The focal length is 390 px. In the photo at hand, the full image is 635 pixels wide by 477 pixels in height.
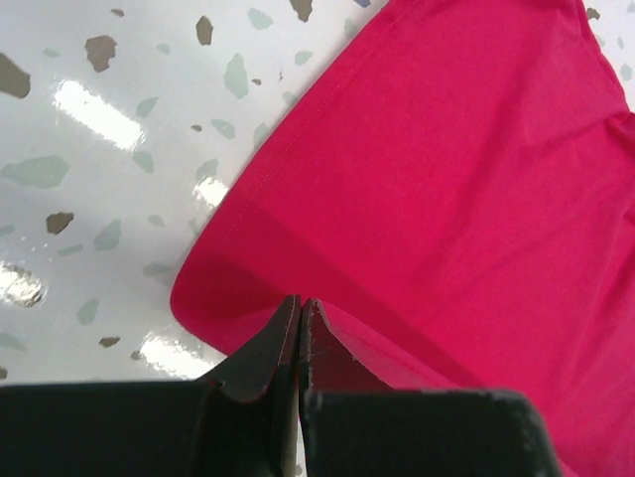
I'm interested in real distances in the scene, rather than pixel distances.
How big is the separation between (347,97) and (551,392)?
0.314 metres

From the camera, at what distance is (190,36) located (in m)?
0.193

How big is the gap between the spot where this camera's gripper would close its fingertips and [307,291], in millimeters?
88

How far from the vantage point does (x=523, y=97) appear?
0.961ft

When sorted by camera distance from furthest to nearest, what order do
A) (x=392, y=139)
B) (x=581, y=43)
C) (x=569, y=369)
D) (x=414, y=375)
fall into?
(x=569, y=369)
(x=581, y=43)
(x=414, y=375)
(x=392, y=139)

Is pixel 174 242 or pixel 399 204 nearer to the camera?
pixel 174 242

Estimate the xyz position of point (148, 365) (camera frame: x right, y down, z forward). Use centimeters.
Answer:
(-9.2, 6.5, 20.2)

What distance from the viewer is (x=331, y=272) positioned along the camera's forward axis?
9.49 inches

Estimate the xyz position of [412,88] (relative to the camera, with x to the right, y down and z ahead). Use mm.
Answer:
(58, -100, 252)

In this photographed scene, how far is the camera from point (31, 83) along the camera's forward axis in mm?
168

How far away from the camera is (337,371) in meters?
0.080

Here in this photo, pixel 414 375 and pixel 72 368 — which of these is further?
pixel 414 375

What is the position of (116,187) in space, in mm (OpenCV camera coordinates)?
(-101, -26, 186)

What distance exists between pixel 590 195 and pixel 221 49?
1.090ft

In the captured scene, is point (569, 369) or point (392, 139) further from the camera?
point (569, 369)

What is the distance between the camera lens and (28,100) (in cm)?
16.8

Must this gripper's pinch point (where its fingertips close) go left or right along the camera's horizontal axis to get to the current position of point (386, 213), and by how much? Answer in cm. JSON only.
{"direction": "right", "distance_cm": 4.9}

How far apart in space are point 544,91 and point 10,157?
0.348 meters

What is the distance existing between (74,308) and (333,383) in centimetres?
16.5

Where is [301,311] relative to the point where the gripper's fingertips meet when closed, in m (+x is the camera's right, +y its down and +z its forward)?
(0.001, -0.001, -0.019)

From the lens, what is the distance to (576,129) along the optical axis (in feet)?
1.063

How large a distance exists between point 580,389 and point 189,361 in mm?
365

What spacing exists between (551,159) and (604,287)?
0.149 meters

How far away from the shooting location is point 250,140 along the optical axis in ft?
0.696

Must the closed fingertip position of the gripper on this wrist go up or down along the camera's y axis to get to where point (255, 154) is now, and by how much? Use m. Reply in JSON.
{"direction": "up", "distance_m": 0.073}

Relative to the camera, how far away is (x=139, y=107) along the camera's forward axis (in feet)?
0.613

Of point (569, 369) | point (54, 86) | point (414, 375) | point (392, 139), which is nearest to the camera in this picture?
point (54, 86)
